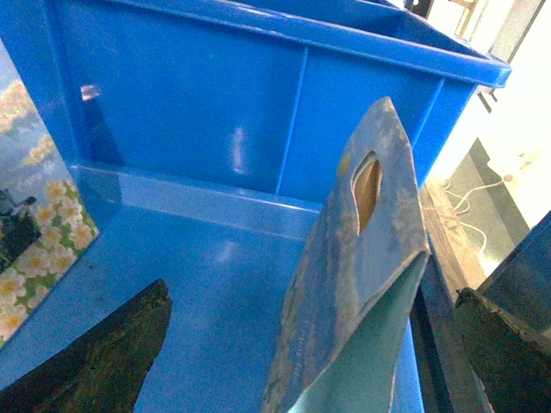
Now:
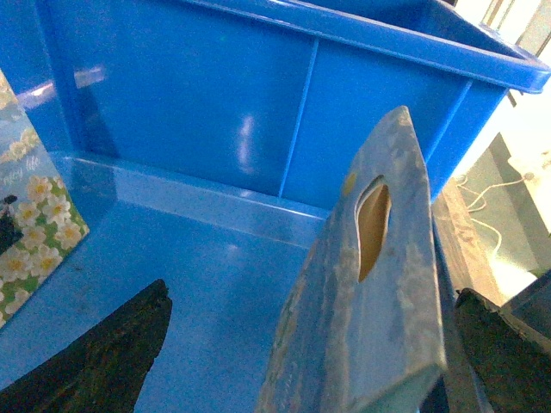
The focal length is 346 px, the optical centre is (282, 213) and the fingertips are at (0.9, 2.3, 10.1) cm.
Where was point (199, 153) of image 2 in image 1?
[198, 157]
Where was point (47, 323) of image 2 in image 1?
[66, 316]
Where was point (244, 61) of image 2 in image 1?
[239, 70]
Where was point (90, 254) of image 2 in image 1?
[101, 253]
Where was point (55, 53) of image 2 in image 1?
[64, 69]
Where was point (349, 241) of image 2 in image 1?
[348, 209]
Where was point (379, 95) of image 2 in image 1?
[364, 95]
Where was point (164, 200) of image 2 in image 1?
[165, 201]
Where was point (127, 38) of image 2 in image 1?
[129, 51]
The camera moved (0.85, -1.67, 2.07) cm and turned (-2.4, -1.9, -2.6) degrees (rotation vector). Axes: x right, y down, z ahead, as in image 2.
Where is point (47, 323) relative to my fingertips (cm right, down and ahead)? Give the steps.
Match in image 1: (66, 316)
Lens distortion: small
With the camera's turn undone = (66, 316) rotated by (2.4, 1.9, 2.6) degrees = (80, 289)
Shift in y = 289 − 323 = -34 px
Pixels from centre = 289 − 213 = 76 px
Depth = (focal length × move down − pixels from centre × move ahead) ÷ shift = (346 × (-1.67) − 76 × 2.07) ÷ (-34) = (-577.82 − 157.32) ÷ (-34) = -735.14 ÷ (-34) = 21.6 cm
Right of the camera ≈ -14.8 cm
Down from the camera ≈ 7.0 cm
From the fingertips = (right, down, depth) − fingertips = (-14.8, 7.0, 21.6) − (0.9, 2.3, 10.1) = (-15.7, 4.7, 11.5) cm
Between the fingers? no
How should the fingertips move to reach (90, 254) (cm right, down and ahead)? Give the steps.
Match in image 1: (101, 253)
Lens distortion: small
With the camera's turn undone = (101, 253) rotated by (2.4, 1.9, 2.6) degrees = (115, 230)
Shift in x = 115 − 90 = 25 px
Pixels from centre = 115 − 282 = -167 px
Depth = (focal length × move right − pixels from centre × move ahead) ÷ shift = (346 × 0.85 − (-167) × 2.07) ÷ 25 = (294.1 − (-345.69)) ÷ 25 = 639.79 ÷ 25 = 25.6 cm
Right of the camera = (x − centre x) × depth ÷ focal length = (90 − 282) × 25.6 ÷ 346 = -14.2 cm
Down from the camera = (y − centre y) × depth ÷ focal length = (254 − 213) × 25.6 ÷ 346 = 3.0 cm
From the fingertips = (right, down, depth) − fingertips = (-14.2, 3.0, 25.6) − (0.9, 2.3, 10.1) = (-15.1, 0.7, 15.5) cm
Between the fingers? no
